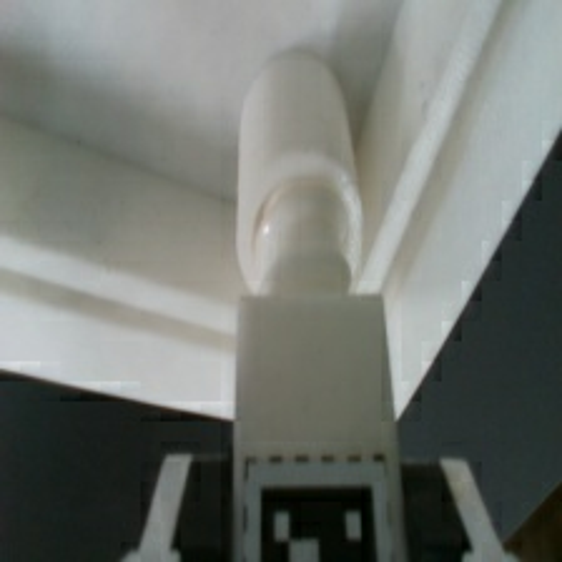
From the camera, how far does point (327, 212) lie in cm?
8.3

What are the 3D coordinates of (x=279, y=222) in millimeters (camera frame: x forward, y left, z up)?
(83, 1, 6)

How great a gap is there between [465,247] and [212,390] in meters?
0.077

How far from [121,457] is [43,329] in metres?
0.090

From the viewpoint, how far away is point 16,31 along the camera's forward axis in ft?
0.332

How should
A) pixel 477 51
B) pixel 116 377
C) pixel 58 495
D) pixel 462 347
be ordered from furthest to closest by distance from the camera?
pixel 58 495 → pixel 462 347 → pixel 116 377 → pixel 477 51

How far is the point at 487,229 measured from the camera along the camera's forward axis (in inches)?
3.86

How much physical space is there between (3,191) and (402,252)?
105mm

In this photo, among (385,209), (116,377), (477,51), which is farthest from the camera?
(116,377)

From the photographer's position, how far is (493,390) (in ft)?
0.595

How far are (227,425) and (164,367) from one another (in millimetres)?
69

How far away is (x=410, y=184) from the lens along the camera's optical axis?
0.095 m

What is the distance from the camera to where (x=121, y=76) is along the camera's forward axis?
0.351 ft

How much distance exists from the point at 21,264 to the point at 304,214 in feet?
0.250

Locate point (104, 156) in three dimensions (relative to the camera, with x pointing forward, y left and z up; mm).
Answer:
(116, 53, 20)

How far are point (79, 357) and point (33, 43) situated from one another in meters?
0.050

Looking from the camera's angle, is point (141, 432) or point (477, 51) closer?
point (477, 51)

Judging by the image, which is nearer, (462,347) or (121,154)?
(121,154)

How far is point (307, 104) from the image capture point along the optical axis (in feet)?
0.289

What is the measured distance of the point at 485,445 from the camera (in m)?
0.202

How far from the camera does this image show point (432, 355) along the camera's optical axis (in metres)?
0.118

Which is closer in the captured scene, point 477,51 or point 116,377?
point 477,51

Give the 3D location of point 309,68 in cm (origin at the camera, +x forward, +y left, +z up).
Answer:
(10.0, -0.6, 2.9)
